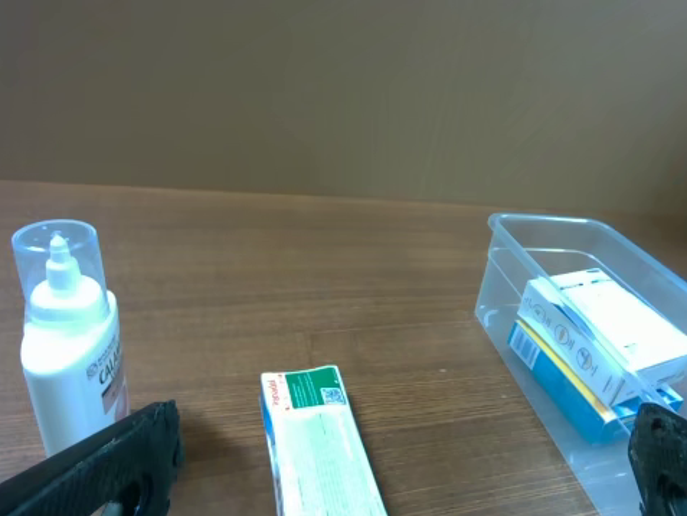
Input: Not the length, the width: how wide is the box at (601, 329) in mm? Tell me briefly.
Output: The box at (601, 329) is roughly 117 mm across.
